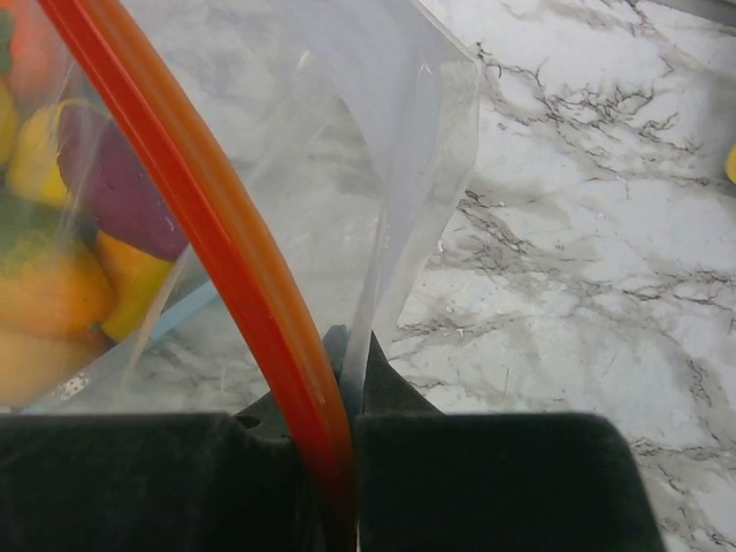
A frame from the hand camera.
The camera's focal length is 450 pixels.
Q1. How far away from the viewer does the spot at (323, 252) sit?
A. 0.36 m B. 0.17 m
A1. A

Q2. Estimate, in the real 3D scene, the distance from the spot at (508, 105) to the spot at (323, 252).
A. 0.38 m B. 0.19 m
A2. B

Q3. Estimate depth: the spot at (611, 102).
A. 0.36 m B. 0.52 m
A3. A

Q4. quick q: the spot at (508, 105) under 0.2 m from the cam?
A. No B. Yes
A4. A

